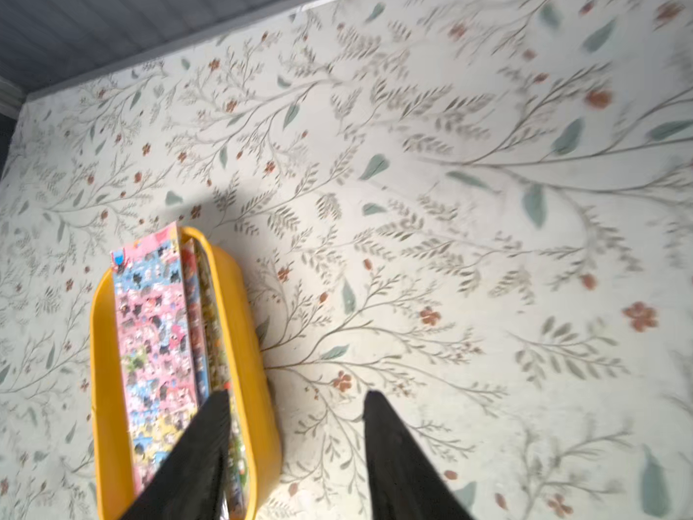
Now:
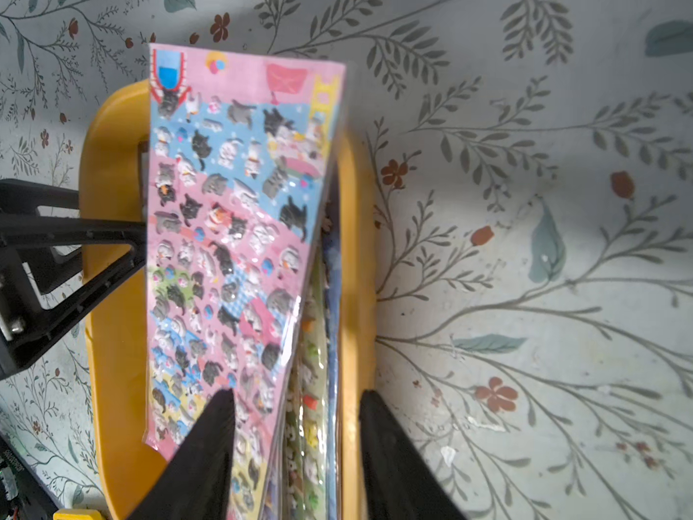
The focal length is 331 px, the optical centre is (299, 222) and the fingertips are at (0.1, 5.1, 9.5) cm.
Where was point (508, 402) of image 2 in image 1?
[347, 383]
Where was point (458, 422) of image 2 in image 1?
[328, 405]
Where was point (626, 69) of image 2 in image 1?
[359, 220]
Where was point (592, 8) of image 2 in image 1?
[344, 199]
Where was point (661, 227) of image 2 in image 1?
[383, 279]
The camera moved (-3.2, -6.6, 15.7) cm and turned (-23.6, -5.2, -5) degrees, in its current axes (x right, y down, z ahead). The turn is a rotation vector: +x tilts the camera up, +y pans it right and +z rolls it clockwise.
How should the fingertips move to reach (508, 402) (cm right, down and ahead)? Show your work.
Same point in image 1: (347, 383)
Lens distortion: small
With the camera's turn undone = (347, 383) rotated by (23.6, 5.2, 5) degrees = (365, 241)
Disparity in y = 241 - 402 = -161 px
Pixels from centre = 241 - 222 = 19 px
Depth = (focal length * move down - pixels from centre * move ahead) / disparity = (331 * (-6.6) - 19 * 15.7) / (-161) = (-2184.6 - 298.3) / (-161) = -2482.9 / (-161) = 15.4 cm
Right of the camera ≈ 9.8 cm
Down from the camera ≈ 7.9 cm
From the fingertips = (right, down, depth) - fingertips = (9.8, 7.9, 15.4) - (0.1, 5.1, 9.5) = (9.7, 2.8, 5.9) cm
Is that point where the fingertips would close? no
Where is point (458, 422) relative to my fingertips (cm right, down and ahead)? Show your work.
Same point in image 1: (328, 405)
Lens distortion: small
With the camera's turn undone = (328, 405) rotated by (23.6, 5.2, 5) degrees = (345, 257)
Disparity in y = 257 - 422 = -165 px
Pixels from centre = 257 - 222 = 35 px
Depth = (focal length * move down - pixels from centre * move ahead) / disparity = (331 * (-6.6) - 35 * 15.7) / (-165) = (-2184.6 - 549.5) / (-165) = -2734.1 / (-165) = 16.6 cm
Right of the camera ≈ 8.0 cm
Down from the camera ≈ 9.4 cm
From the fingertips = (right, down, depth) - fingertips = (8.0, 9.4, 16.6) - (0.1, 5.1, 9.5) = (7.9, 4.3, 7.1) cm
Is that point where the fingertips would close? no
